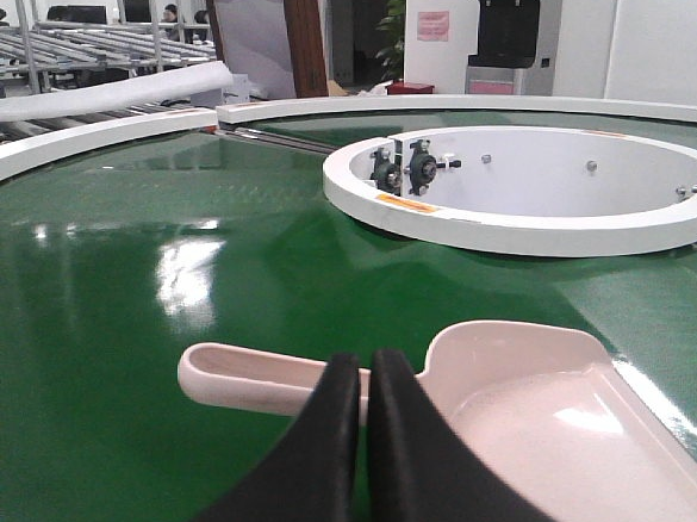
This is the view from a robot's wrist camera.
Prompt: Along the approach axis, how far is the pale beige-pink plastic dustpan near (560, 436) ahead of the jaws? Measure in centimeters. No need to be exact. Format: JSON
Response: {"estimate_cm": 19}

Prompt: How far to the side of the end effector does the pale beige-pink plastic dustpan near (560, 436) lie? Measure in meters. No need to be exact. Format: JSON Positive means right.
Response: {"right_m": 0.12}

